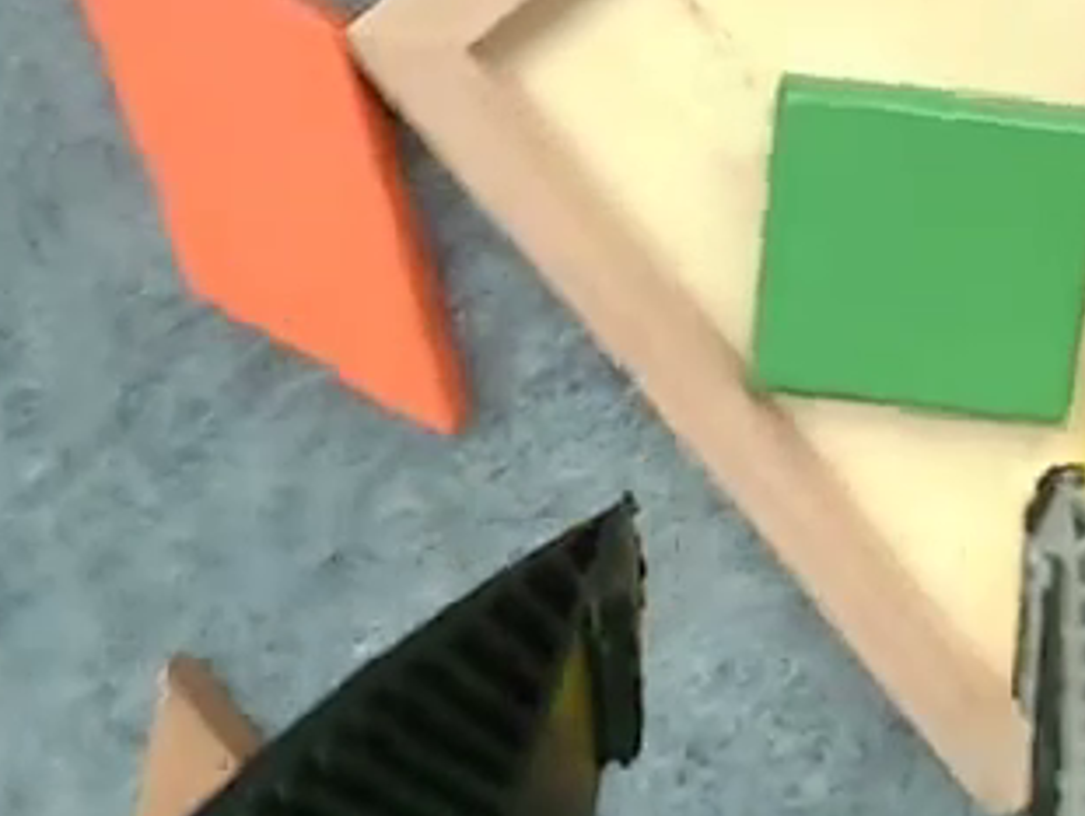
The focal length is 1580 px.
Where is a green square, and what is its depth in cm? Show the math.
Location: (929, 225)
Edges: (911, 403), (949, 94)
Size in the image = sqrt((949 - 911)^2 + (403 - 94)^2) = 311 px
Physical size ≈ 3.4 cm
Distance from the camera = focal length * physical size / size in the image = 1580 * 3.4 / 311 = 17.3 cm
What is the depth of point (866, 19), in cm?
16.8
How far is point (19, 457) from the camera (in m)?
0.195
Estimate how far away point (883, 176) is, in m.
0.166
